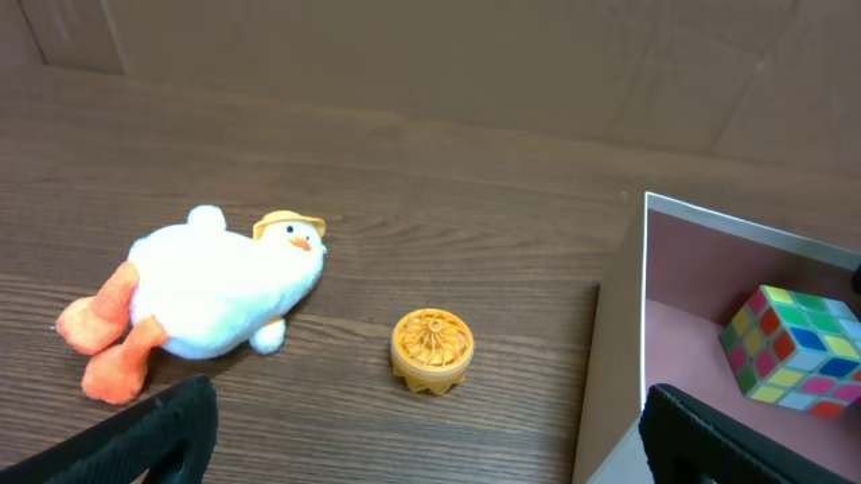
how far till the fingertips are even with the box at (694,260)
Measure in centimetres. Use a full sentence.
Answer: The approach-axis offset between the TCP and the box at (694,260) is 21.3 cm.
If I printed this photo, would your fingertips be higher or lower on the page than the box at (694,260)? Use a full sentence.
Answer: In the photo, the fingertips appear lower than the box at (694,260).
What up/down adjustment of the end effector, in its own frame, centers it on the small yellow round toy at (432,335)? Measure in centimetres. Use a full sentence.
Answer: The gripper's vertical error to the small yellow round toy at (432,335), expressed in its own frame, is 10.1 cm down.
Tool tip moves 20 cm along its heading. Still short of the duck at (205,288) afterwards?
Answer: No
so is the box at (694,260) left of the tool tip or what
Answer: No
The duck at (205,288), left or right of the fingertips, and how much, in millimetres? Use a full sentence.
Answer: Lining my fingers up with the duck at (205,288) takes a sideways move of 122 mm to the left.
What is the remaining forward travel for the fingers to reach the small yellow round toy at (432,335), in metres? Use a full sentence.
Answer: Measured along the approach axis, the fingertips are short of the small yellow round toy at (432,335) by 0.152 m.
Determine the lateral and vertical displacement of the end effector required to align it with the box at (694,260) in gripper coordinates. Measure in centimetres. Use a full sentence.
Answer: To center the box at (694,260) on the tool axis, the gripper moves 19.5 cm to the right and 8.0 cm down.
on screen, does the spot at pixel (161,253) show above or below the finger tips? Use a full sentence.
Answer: The spot at pixel (161,253) appears above the finger tips in the frame.
